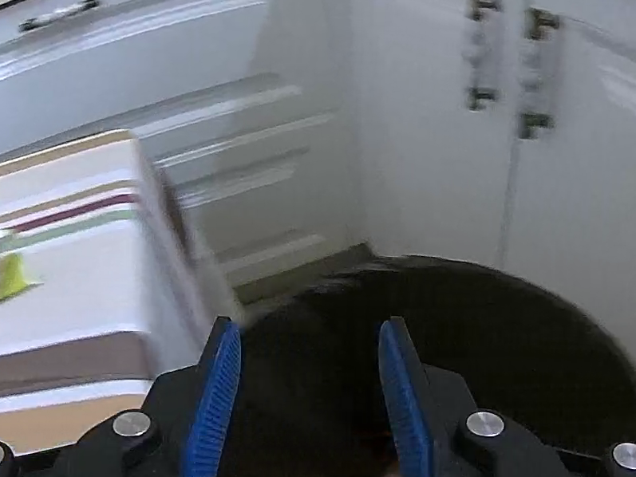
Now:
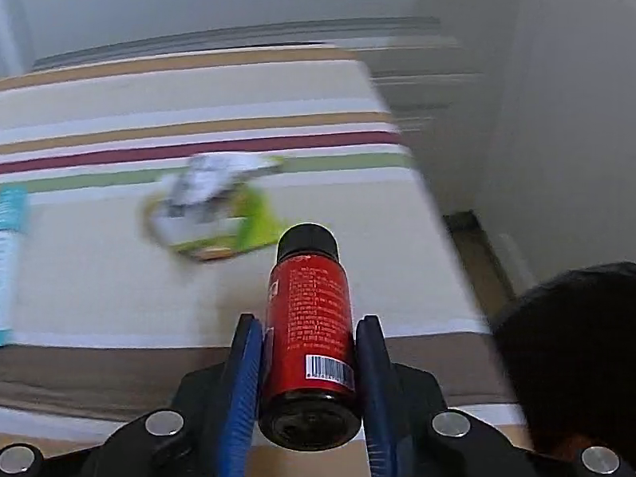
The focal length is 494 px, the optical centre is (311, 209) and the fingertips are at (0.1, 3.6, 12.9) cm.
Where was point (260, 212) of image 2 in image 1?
[17, 269]
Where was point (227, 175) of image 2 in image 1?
out of view
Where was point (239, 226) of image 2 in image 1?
out of view
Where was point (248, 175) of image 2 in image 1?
out of view
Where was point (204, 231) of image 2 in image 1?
out of view
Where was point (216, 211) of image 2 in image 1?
out of view
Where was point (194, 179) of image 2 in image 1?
out of view
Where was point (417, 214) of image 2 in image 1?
[124, 252]
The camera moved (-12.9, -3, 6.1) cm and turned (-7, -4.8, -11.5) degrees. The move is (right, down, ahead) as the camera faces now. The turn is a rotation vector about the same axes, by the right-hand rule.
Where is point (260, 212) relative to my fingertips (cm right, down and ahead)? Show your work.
Same point in image 1: (17, 269)
Lens distortion: too large to triangulate
Estimated depth ≈ 20.2 cm
Right of the camera = (x − centre x) × depth ÷ focal length = (260 − 311) × 20.2 ÷ 494 = -2.1 cm
Down from the camera = (y − centre y) × depth ÷ focal length = (212 − 209) × 20.2 ÷ 494 = 0.1 cm
From the fingertips = (right, down, depth) − fingertips = (-2.1, 0.1, 20.2) − (0.1, 3.6, 12.9) = (-2.2, -3.5, 7.3) cm
Between the fingers? no
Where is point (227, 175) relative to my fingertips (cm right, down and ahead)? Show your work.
Same point in image 1: out of view, so can't triangulate
Estimated depth ≈ 18.5 cm
Right of the camera = (x − centre x) × depth ÷ focal length = (227 − 311) × 18.5 ÷ 494 = -3.1 cm
Down from the camera = (y − centre y) × depth ÷ focal length = (175 − 209) × 18.5 ÷ 494 = -1.3 cm
From the fingertips = (right, down, depth) − fingertips = (-3.1, -1.3, 18.5) − (0.1, 3.6, 12.9) = (-3.2, -4.9, 5.6) cm
Between the fingers? no
